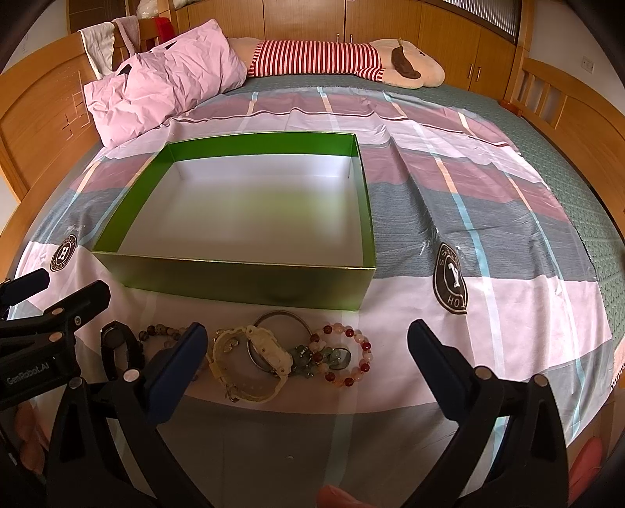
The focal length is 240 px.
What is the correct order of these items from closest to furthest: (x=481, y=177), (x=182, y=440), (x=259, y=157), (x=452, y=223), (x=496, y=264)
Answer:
1. (x=182, y=440)
2. (x=496, y=264)
3. (x=452, y=223)
4. (x=259, y=157)
5. (x=481, y=177)

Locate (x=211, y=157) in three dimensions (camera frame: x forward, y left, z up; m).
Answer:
(0.310, 0.140, 0.143)

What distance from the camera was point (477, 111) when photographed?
64.7 cm

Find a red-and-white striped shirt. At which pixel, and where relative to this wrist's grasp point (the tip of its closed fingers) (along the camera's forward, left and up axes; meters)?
(316, 57), offset (0.585, -0.034, 0.819)

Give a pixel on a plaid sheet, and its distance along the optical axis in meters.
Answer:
[488, 250], 0.253 meters

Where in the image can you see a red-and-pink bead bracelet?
[346,358]

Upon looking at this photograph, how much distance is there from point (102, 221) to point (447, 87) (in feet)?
4.63

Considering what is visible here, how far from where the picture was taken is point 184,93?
514mm

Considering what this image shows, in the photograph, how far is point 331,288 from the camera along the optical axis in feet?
0.61

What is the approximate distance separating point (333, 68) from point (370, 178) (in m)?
0.76

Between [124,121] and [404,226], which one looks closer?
[404,226]

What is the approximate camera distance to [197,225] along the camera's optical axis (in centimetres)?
28.4

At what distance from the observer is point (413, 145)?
0.40 metres

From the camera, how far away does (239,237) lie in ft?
0.89

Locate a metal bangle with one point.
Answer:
[279, 338]

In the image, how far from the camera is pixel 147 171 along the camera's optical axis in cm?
25.6

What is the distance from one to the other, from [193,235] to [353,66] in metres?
0.91

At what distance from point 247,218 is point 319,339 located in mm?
170

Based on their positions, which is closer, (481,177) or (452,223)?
(452,223)

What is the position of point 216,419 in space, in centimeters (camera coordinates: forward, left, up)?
(15.8, 7.7, -13.8)

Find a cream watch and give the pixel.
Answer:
[254, 364]

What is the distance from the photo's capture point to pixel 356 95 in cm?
56.5
